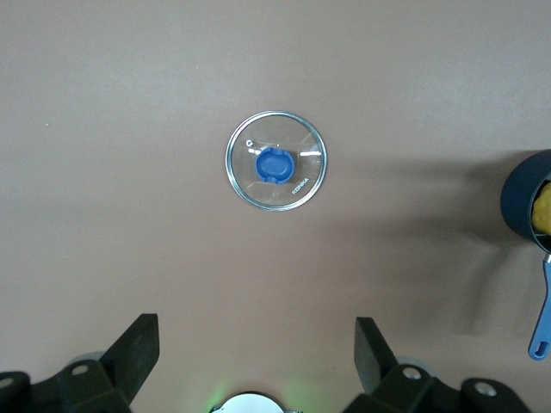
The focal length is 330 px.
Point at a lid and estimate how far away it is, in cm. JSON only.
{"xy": [276, 157], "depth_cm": 51.7}
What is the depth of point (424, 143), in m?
0.56
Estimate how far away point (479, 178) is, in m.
0.56
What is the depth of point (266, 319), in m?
0.65
